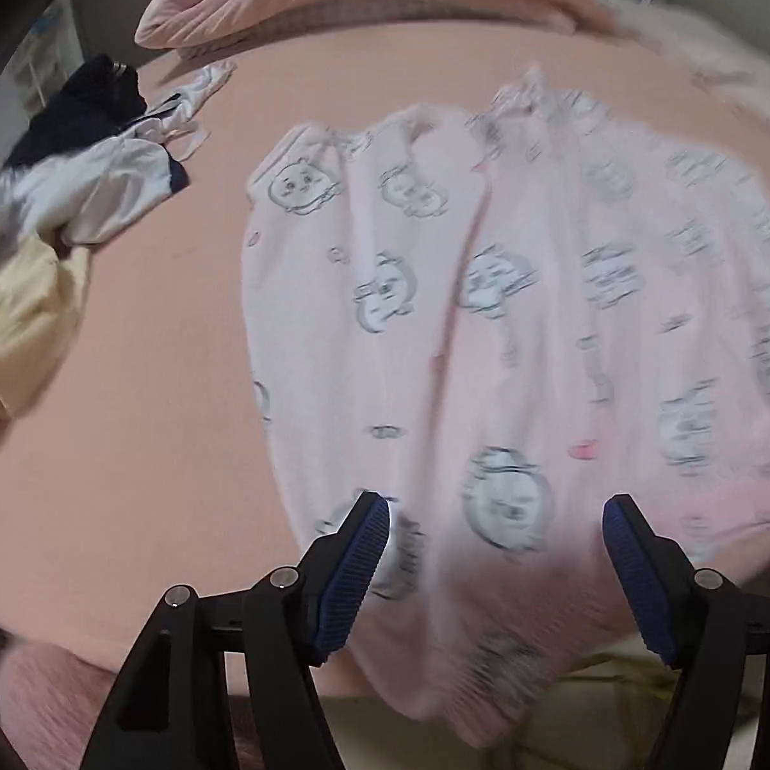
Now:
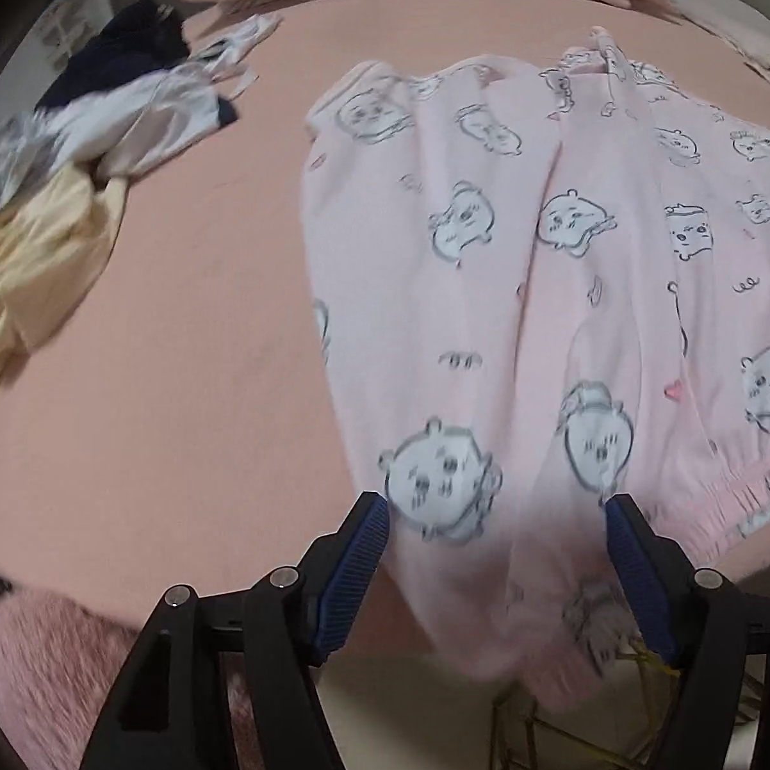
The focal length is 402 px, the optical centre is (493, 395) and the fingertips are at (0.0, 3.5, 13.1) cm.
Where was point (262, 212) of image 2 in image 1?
[214, 289]
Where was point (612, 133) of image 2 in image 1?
[536, 180]
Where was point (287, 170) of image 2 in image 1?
[234, 242]
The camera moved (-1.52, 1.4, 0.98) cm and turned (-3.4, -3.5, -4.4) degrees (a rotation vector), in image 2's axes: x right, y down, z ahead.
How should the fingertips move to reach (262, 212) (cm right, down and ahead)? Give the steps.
Same point in image 1: (214, 289)
Lens distortion: too large to triangulate
Depth ≈ 15.6 cm
Right of the camera ≈ -11.1 cm
Down from the camera ≈ -8.8 cm
From the fingertips = (right, down, depth) − fingertips = (-11.1, -8.8, 15.6) − (0.0, 3.5, 13.1) = (-11.1, -12.3, 2.5) cm
Between the fingers? no
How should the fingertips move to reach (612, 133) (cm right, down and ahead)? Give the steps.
Same point in image 1: (536, 180)
Lens distortion: too large to triangulate
Depth ≈ 18.4 cm
Right of the camera ≈ 6.7 cm
Down from the camera ≈ -14.7 cm
From the fingertips = (right, down, depth) − fingertips = (6.7, -14.7, 18.4) − (0.0, 3.5, 13.1) = (6.7, -18.2, 5.3) cm
Between the fingers? no
